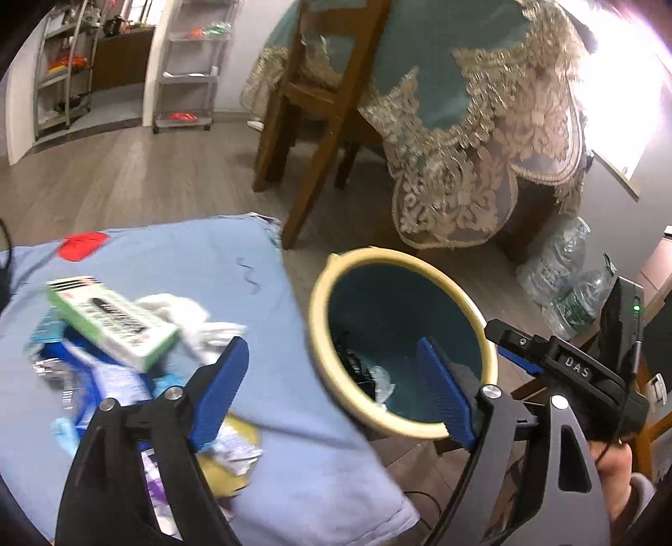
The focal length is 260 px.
Between the surface at (321, 179) and the surface at (190, 190), the one closer to the camera is the surface at (321, 179).
Between the surface at (208, 250) and the surface at (404, 113), the one closer to the camera is the surface at (208, 250).
Between the surface at (256, 229) and the surface at (173, 304), the one closer to the camera is the surface at (173, 304).
The scene depth at the surface at (343, 393) is 8.1 inches.
The straight-line distance between the surface at (321, 179) and the surface at (173, 304) is 17.8 inches.
The segment joining the surface at (208, 250) and the surface at (190, 190) has a length of 24.5 inches.
In the real scene, the surface at (404, 113) and the surface at (343, 393) are separated by 15.7 inches, point to point.
